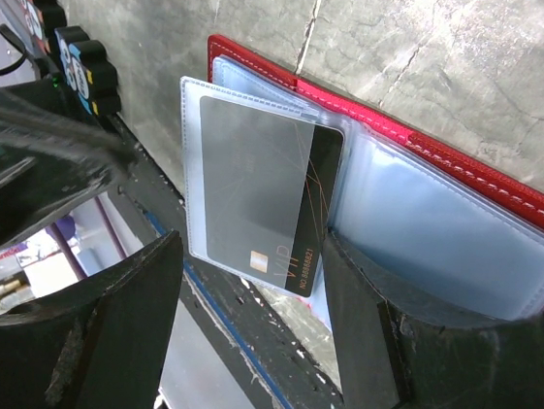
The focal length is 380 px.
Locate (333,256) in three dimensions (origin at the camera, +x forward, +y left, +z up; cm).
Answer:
(12.8, -2.0, -1.7)

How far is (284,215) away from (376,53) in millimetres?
69

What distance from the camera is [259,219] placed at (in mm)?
160

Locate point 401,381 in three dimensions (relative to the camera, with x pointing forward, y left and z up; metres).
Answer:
(0.064, -0.022, -0.029)

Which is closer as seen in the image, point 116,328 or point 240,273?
point 116,328

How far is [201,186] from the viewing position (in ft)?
0.54

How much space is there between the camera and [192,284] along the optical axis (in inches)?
11.62

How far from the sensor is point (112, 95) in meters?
0.28

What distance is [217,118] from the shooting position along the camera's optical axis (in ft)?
0.46

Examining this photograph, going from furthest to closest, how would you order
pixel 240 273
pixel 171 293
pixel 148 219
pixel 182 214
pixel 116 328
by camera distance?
pixel 148 219
pixel 182 214
pixel 240 273
pixel 171 293
pixel 116 328

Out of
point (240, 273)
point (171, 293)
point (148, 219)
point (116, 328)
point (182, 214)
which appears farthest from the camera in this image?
point (148, 219)

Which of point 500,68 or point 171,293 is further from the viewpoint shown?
point 171,293

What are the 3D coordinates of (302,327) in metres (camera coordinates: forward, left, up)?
(0.202, -0.016, -0.065)

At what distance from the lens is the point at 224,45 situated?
15.9 centimetres

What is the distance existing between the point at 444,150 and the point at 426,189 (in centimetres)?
1.2

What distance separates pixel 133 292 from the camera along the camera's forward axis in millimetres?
94

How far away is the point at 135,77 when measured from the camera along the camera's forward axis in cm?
24.6

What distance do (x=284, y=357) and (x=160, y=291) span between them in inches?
5.35

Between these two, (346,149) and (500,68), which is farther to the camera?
(346,149)

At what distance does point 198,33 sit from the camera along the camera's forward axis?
0.565 ft

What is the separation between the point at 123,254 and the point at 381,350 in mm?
416

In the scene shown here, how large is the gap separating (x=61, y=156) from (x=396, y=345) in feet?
0.43
